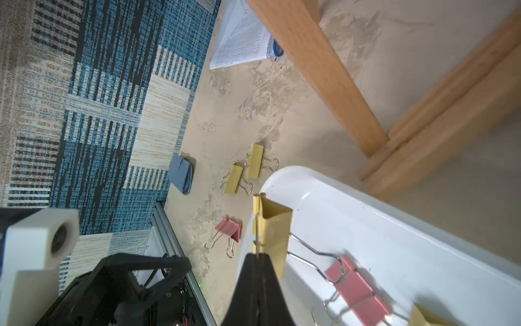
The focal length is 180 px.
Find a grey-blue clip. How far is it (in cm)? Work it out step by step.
Location: (180, 173)
Edges: (177, 188), (184, 157)
Span in the image = √((184 − 177)² + (188 − 157)²) = 32 px
Real span ≈ 8.0 cm
Distance from the camera = focal length × real span ÷ span in the image = 180 × 8.0 ÷ 32 = 45.0 cm
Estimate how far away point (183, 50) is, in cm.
52.4
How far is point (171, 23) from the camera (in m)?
0.486
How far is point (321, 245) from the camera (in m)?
0.209
